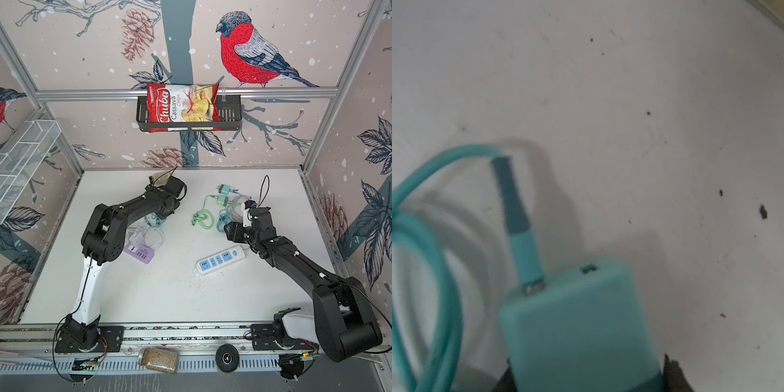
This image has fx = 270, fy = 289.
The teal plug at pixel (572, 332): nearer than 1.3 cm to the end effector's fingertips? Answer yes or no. No
